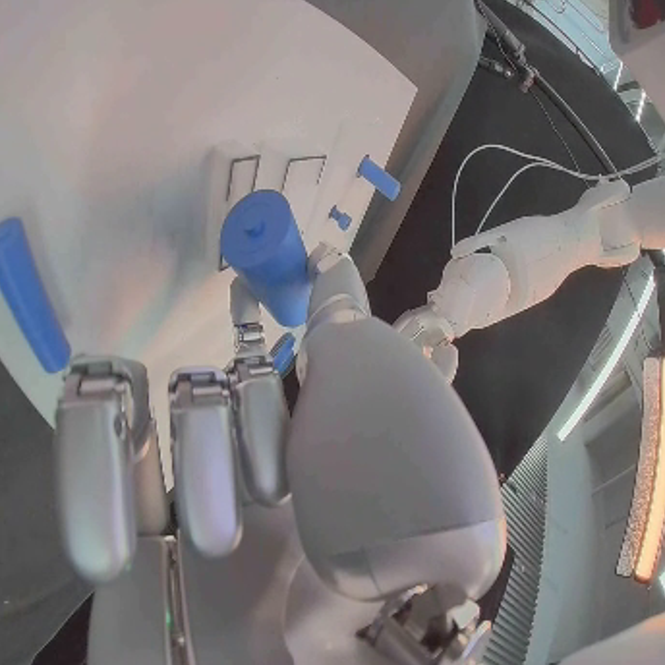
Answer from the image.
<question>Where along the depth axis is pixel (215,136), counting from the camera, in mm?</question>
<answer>100 mm</answer>
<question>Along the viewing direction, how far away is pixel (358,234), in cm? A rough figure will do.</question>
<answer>42 cm</answer>
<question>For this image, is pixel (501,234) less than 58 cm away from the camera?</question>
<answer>yes</answer>
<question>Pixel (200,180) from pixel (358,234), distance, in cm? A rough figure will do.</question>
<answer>34 cm</answer>
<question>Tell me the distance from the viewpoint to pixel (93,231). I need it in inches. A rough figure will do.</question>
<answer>3 in</answer>
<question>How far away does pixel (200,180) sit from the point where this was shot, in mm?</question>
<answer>107 mm</answer>
